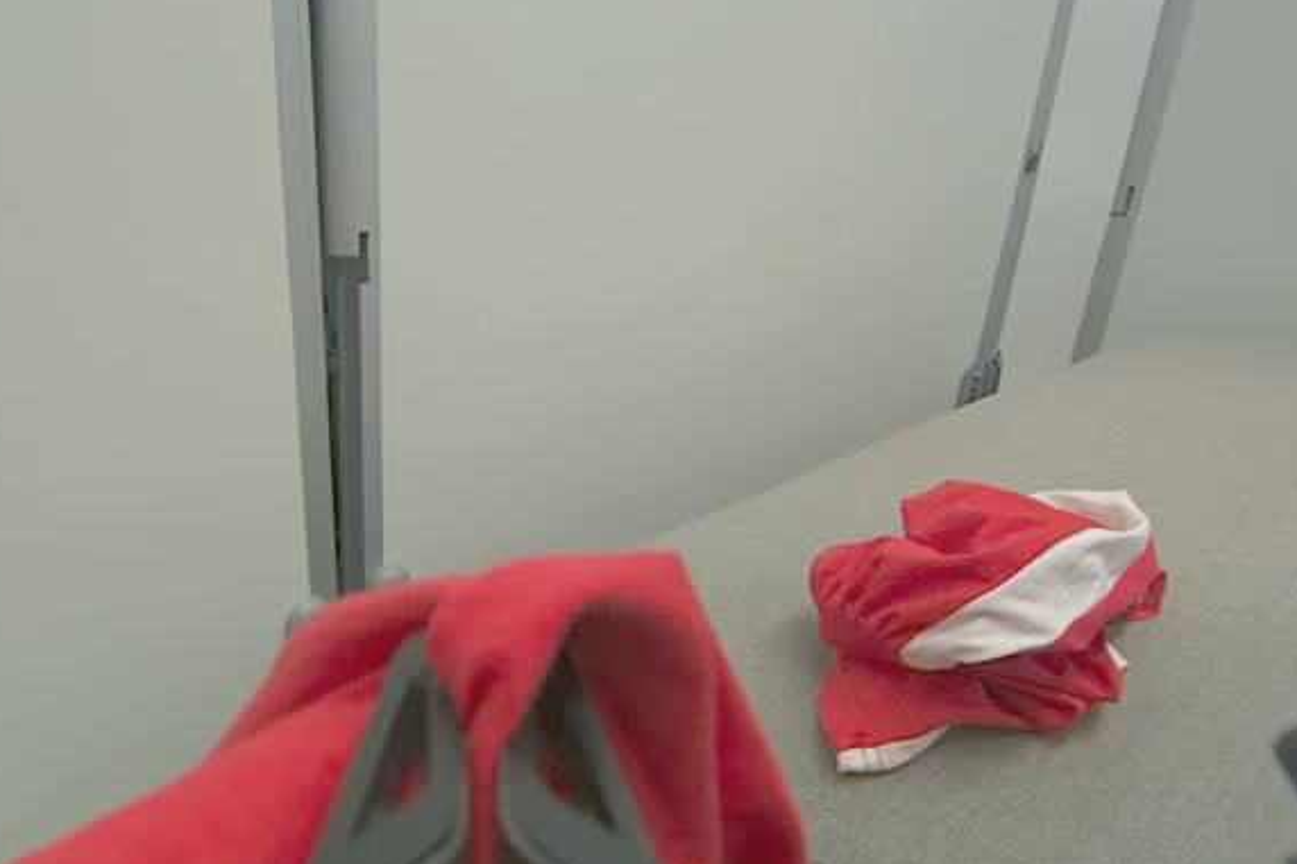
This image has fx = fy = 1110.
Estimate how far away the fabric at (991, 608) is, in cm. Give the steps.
True span ≈ 14.1 cm
Edge pixels: (836, 646), (1159, 567)
Apparent span = √((1159 - 836)² + (646 - 567)²) = 333 px
Depth = focal length × true span / apparent span = 1110 × 14.1 / 333 = 47.0 cm
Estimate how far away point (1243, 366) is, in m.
1.033
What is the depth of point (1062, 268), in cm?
143.2
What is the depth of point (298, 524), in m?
0.796
